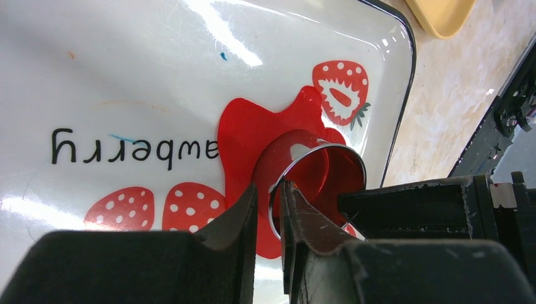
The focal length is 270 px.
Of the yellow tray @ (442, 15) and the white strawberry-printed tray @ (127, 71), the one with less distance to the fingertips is the white strawberry-printed tray.
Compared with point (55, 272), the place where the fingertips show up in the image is higher.
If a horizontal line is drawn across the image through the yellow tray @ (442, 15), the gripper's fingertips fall below it.
